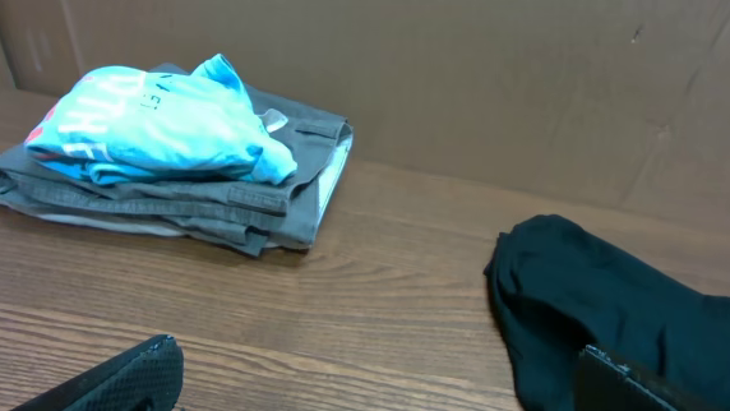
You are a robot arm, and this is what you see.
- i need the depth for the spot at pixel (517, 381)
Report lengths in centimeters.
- It's roughly 30.5 centimeters from the lens.
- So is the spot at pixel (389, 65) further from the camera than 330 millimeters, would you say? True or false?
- true
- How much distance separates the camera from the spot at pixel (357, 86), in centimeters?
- It's 56.6 centimeters away.
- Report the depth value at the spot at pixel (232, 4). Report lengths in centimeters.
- Approximately 52.9 centimeters.
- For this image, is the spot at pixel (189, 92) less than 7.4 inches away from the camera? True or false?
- false
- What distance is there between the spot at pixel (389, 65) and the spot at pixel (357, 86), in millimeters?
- Roughly 51 millimeters.
